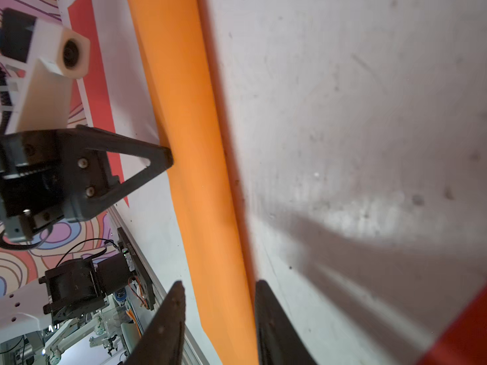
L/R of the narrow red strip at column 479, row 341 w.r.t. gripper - right
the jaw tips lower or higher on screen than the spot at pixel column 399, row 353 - higher
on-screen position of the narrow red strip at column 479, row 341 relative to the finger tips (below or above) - below
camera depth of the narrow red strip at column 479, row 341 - 2.2 inches
